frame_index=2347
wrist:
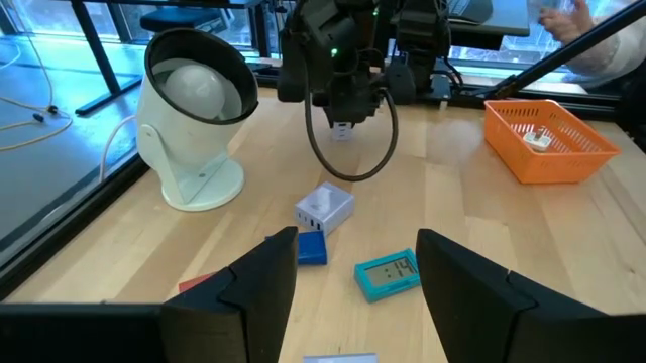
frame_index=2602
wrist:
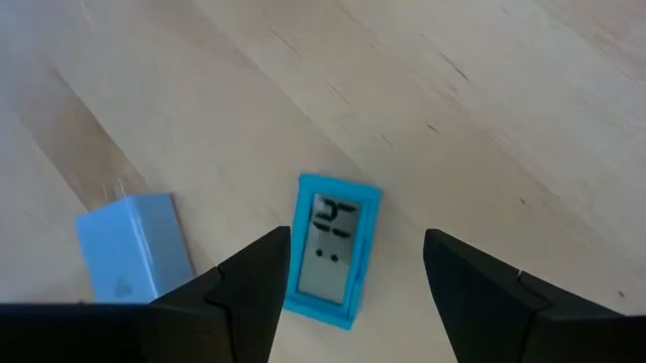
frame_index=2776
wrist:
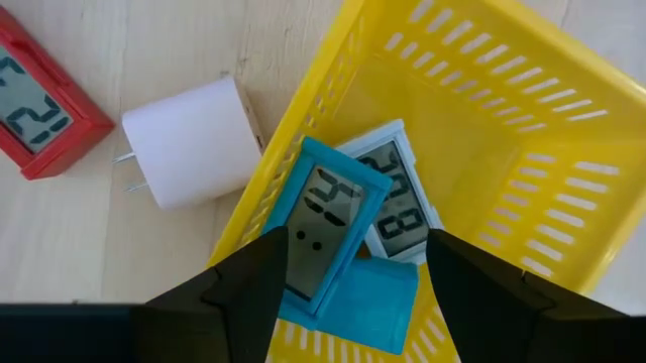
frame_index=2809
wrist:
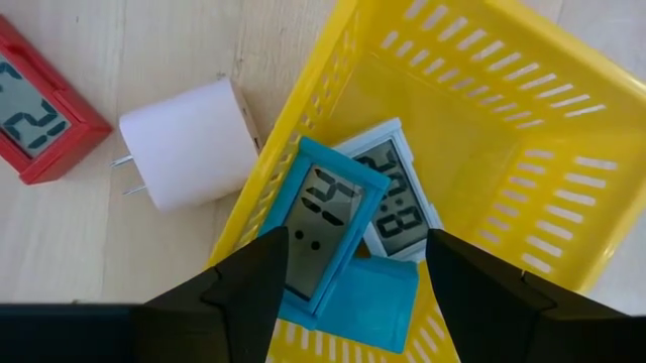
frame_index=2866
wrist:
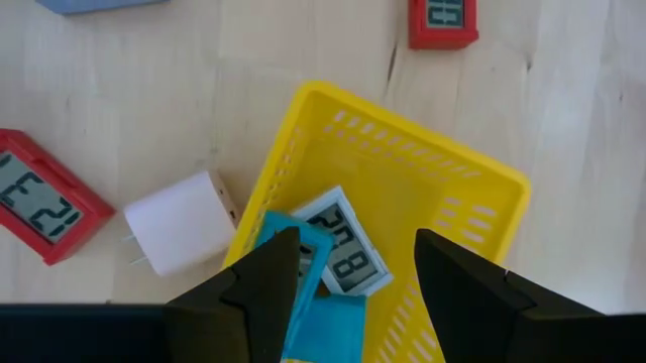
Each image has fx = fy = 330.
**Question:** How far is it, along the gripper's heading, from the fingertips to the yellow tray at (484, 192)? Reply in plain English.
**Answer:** 6 centimetres more.

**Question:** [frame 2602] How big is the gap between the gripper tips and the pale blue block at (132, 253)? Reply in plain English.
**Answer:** 12 centimetres in a straight line.

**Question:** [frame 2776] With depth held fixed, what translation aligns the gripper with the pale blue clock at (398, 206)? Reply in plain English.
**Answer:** Approximately 2 centimetres to the right and 0 centimetres up.

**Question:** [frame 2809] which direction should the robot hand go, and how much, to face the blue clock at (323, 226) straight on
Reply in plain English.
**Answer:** Roughly 1 centimetre to the left and 0 centimetres up.

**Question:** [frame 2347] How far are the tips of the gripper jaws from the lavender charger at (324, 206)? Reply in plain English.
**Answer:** About 26 centimetres.

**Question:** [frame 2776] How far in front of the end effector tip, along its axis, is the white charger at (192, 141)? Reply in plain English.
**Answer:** About 2 centimetres.

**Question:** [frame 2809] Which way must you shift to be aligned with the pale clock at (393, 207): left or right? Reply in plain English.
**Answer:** Going by the photo, right.

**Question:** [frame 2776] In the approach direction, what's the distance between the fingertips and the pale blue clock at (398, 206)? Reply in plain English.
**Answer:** 3 centimetres from the fingertips.

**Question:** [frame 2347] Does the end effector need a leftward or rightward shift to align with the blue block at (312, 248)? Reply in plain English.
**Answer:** I'm going with left.

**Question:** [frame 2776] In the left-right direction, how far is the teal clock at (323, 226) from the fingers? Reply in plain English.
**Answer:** Should be 1 centimetre to the left.

